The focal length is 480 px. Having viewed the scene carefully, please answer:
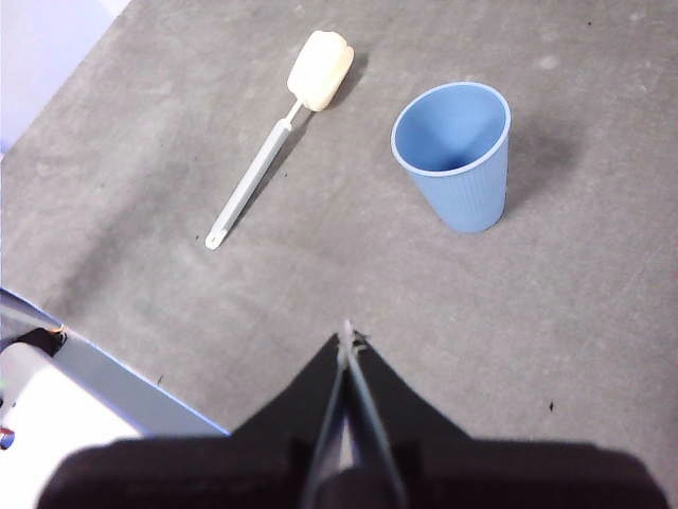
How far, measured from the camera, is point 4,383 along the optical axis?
0.55 m

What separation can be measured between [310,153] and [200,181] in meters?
0.14

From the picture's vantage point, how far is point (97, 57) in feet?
2.65

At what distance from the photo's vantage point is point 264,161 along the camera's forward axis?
0.52m

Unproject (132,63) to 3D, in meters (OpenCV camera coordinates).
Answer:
(-0.338, -0.299, 0.756)

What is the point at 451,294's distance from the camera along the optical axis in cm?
39.8

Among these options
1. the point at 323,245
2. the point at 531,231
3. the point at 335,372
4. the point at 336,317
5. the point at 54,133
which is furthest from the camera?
the point at 54,133

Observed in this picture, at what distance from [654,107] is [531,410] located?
0.28 metres

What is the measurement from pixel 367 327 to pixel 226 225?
20.1cm

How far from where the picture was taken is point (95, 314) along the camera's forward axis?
0.54m

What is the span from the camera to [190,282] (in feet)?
1.67

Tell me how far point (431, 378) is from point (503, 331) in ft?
0.22

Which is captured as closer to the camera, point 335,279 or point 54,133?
point 335,279

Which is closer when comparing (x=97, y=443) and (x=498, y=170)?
(x=498, y=170)

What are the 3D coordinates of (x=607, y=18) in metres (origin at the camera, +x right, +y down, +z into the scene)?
(0.252, -0.227, 0.463)

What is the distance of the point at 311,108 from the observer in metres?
0.55

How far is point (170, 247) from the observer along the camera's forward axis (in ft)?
1.78
